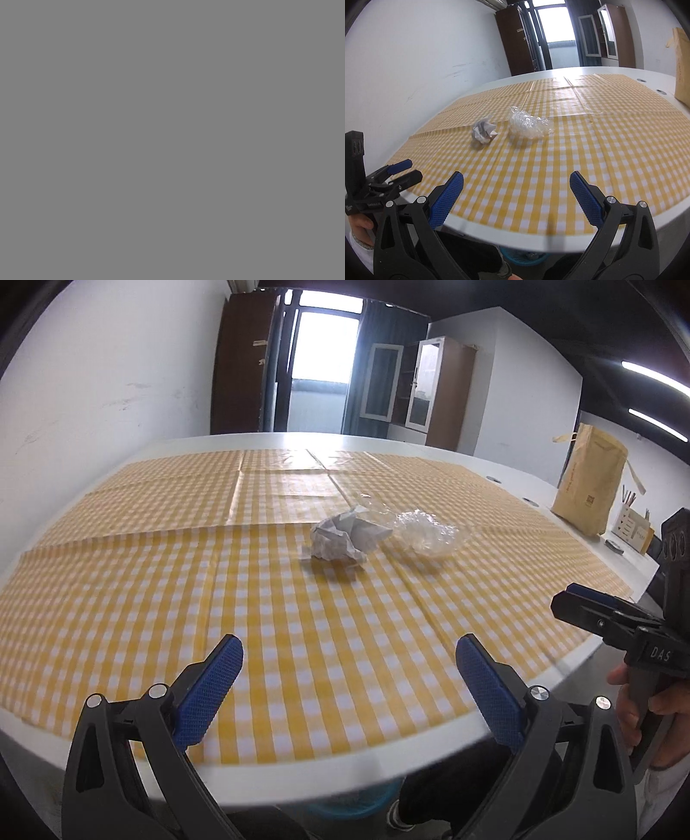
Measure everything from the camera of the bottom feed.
[request] Could you estimate how far point (435, 550) is from the camera? Round it. Tell me briefly.
[reply] About 28 centimeters from the camera.
[request] How much further from the camera does the yellow checked cloth at (173, 603) appear to be than the table at (302, 771)? Round it. Tell me briefly.
[reply] The yellow checked cloth at (173, 603) sits 8 centimeters further back.
[request] How far does the paper ball at (341, 540) lie from the point of view of this shot? Round it. Tell me briefly.
[reply] Looks like 25 centimeters.
